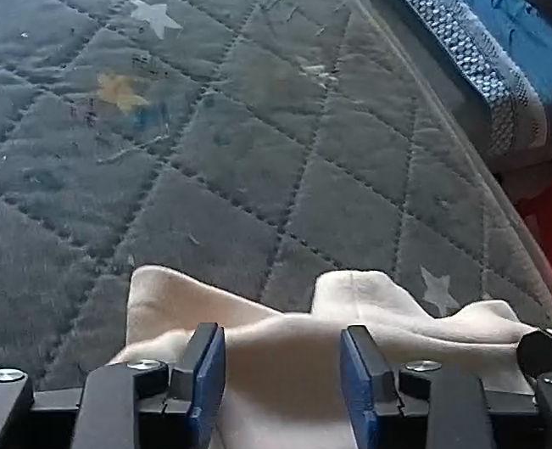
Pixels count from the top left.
[request] need distance point (92,68) to point (128,186)
Measure in centimetres. A rough figure will do. Reply in plain English.
[reply] They're about 6 centimetres apart.
[request] If I'm looking through this camera, how far away is point (549,39) in centimetres? A rough figure will do. Reply in plain English.
[reply] 157 centimetres.
[request] point (128,186) further from lens than point (136,339)
Reply YES or NO.
[reply] YES
[request] Tell me if point (92,68) is nearer to the camera than 50 centimetres. Reply YES or NO.
[reply] YES
